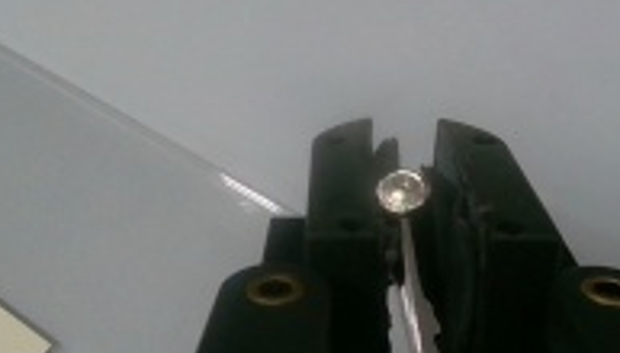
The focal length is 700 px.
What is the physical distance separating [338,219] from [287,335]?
0.018 m

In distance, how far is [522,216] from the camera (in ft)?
0.256

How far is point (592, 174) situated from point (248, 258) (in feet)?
0.257

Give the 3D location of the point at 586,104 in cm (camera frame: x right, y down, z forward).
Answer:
(6.5, -1.7, 16.1)

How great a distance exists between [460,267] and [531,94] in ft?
0.317

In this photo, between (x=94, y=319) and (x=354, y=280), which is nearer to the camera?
(x=354, y=280)

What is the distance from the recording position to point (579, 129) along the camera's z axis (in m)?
0.158

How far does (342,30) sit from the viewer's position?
194 mm

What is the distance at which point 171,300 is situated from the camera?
6.22 inches

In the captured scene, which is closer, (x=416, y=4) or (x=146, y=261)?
(x=146, y=261)

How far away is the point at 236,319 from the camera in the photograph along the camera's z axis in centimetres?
7.0

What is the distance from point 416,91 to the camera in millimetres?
175

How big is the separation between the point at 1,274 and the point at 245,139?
0.068m

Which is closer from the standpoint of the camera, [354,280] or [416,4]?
[354,280]

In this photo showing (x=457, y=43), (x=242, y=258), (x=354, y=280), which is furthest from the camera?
(x=457, y=43)

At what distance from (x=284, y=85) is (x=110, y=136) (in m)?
0.049

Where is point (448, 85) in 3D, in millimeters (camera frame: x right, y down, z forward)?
(35, -23, 174)

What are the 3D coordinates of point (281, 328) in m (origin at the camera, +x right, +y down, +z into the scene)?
(-0.003, 0.015, 0.068)

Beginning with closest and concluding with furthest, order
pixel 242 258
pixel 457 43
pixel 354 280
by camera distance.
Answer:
1. pixel 354 280
2. pixel 242 258
3. pixel 457 43

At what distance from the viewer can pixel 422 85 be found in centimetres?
17.6

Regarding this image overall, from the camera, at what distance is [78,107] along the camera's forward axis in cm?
20.1

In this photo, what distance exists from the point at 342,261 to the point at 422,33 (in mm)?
120

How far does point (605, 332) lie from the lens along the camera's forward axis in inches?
2.60
